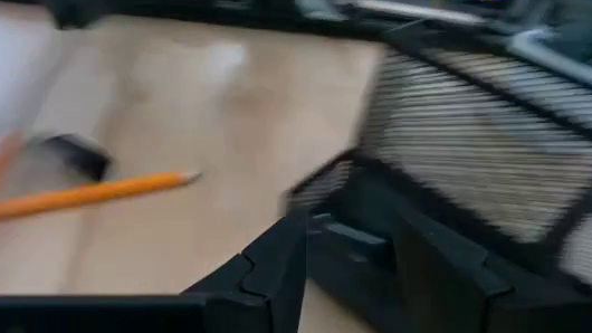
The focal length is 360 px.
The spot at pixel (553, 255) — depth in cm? 15.0 cm
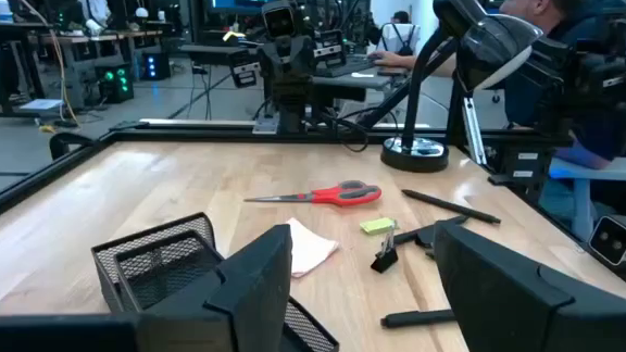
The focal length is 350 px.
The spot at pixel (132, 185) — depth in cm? 54.8 cm
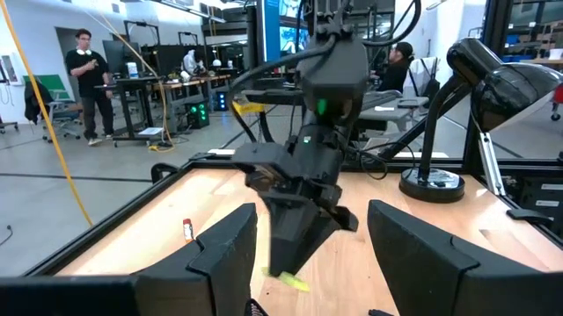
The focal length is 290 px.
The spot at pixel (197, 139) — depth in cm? 439.9 cm
